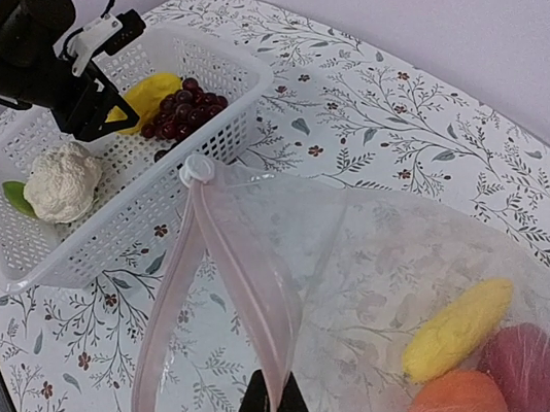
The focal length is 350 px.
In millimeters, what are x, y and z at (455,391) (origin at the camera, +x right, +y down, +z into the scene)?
(126, 129, 198)

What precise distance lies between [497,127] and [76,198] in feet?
1.752

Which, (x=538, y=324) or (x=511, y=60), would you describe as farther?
(x=511, y=60)

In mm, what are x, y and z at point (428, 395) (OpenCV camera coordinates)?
(110, 135, 209)

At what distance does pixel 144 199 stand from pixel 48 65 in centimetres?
17.0

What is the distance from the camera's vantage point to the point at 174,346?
306 millimetres

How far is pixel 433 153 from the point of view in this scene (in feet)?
1.258

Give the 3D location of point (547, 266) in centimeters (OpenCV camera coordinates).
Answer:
(28.7, 6.4, 28.9)

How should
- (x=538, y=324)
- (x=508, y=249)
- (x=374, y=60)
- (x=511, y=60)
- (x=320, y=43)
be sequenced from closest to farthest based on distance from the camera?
(x=538, y=324)
(x=508, y=249)
(x=511, y=60)
(x=374, y=60)
(x=320, y=43)

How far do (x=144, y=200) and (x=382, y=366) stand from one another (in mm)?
255

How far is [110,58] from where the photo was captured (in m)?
0.421

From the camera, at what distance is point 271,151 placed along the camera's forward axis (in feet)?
1.365

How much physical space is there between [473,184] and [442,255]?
0.109m

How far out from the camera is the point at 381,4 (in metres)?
0.457

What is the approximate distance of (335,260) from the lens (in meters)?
0.300

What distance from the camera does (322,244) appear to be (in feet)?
1.011

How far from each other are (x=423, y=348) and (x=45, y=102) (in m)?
0.413

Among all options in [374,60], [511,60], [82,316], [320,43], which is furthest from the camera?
[320,43]

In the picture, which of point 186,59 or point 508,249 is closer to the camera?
point 508,249

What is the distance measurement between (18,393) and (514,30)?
72.9cm

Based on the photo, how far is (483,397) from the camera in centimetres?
18.5

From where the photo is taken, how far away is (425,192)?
35.8 cm

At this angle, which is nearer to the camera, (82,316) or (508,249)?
(508,249)
